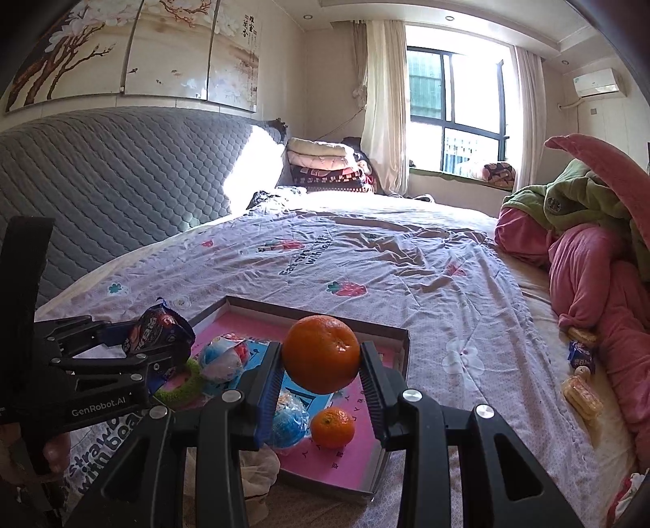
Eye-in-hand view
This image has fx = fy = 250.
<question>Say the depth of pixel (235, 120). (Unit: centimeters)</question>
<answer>119.7 cm.</answer>
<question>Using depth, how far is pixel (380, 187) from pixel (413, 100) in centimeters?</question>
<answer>161.4 cm.</answer>
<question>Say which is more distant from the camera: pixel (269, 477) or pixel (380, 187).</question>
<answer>Pixel (380, 187).</answer>
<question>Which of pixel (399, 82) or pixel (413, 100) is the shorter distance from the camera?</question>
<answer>Pixel (399, 82).</answer>
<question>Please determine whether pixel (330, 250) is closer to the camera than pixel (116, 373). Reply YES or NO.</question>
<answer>NO.</answer>
